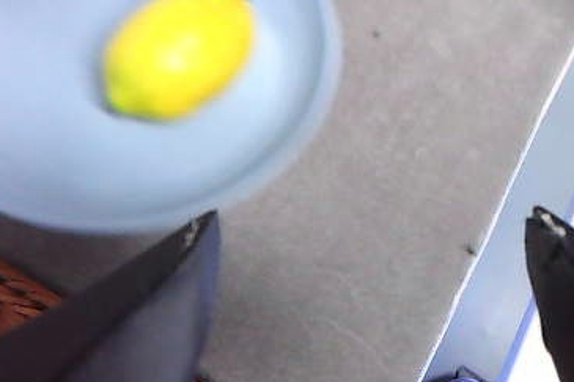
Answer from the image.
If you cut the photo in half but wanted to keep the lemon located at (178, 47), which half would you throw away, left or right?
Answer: right
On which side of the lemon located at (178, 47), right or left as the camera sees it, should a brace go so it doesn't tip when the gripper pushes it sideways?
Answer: left
